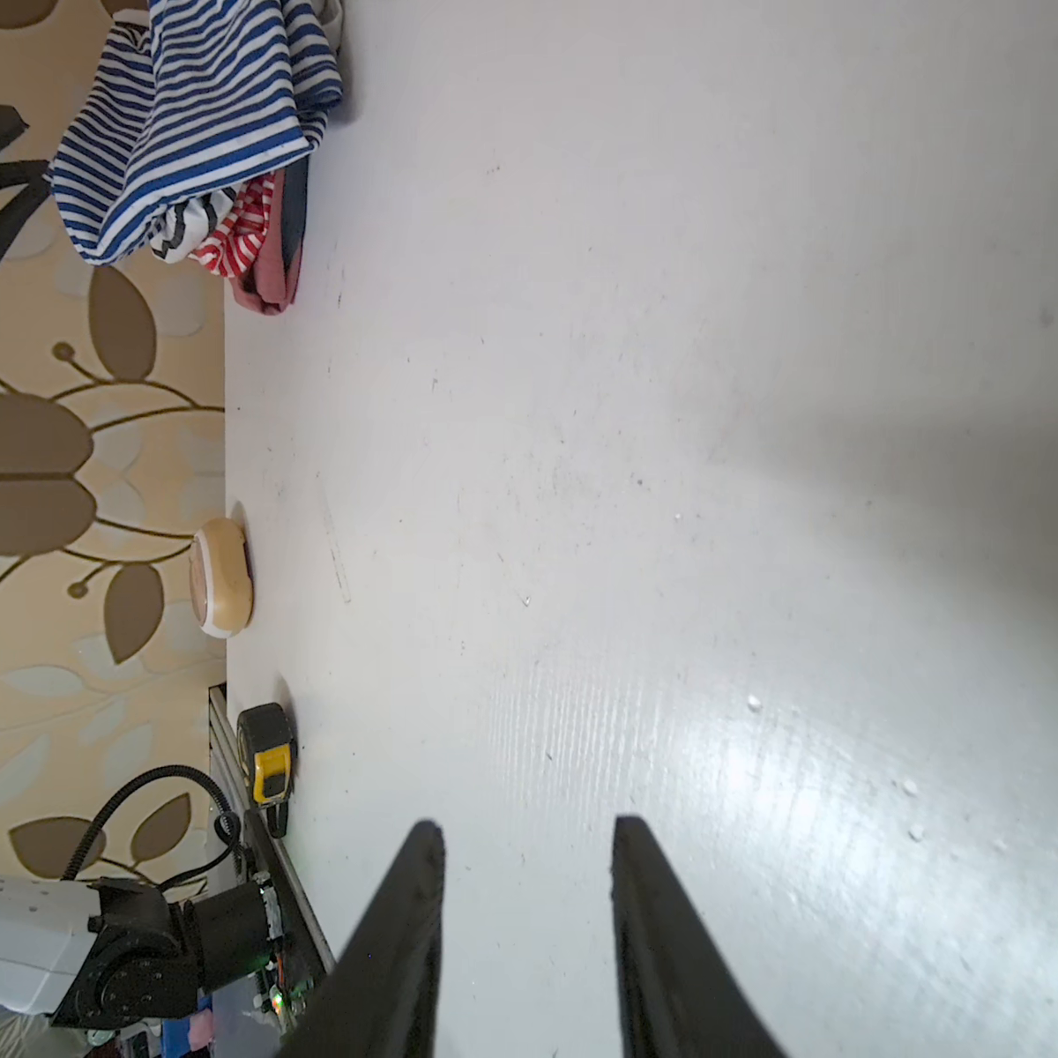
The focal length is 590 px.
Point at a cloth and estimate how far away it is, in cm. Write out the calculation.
Pixel: (232, 248)
Edges: (211, 271), (273, 195)
Apparent span = sqrt((273 - 211)^2 + (271 - 195)^2) = 98 px
Actual span: about 6.2 cm
Distance = focal length * actual span / apparent span = 590 * 6.2 / 98 = 37.3 cm
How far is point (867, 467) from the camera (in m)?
0.125
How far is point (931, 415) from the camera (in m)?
0.115
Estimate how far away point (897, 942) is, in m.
0.126
